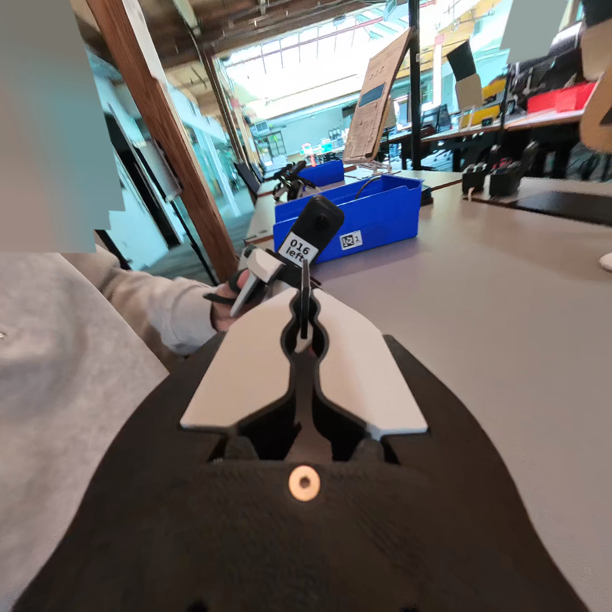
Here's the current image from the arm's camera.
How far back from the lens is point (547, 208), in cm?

46.5 cm.

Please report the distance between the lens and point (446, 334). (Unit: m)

It's about 0.270 m away.

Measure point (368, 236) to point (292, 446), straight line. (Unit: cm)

Around 40.3 cm, point to point.

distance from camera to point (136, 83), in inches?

Depth: 57.0 in.

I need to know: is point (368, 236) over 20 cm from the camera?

yes

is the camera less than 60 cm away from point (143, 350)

yes

